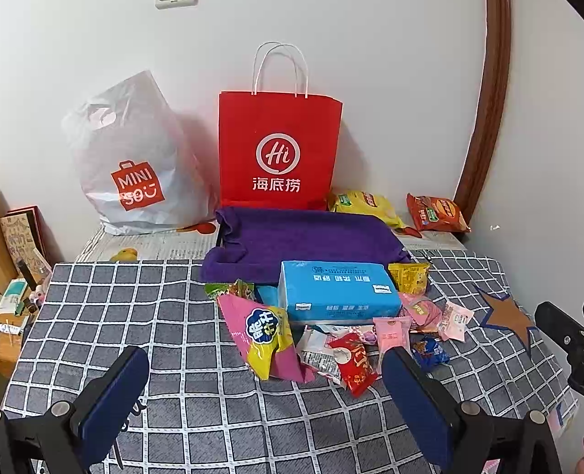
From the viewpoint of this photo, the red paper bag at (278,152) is 52.4 cm away.
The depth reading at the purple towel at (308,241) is 54.0 cm.
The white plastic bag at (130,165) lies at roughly 43.4 cm from the camera.
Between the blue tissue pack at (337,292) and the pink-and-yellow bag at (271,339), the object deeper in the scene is the blue tissue pack.
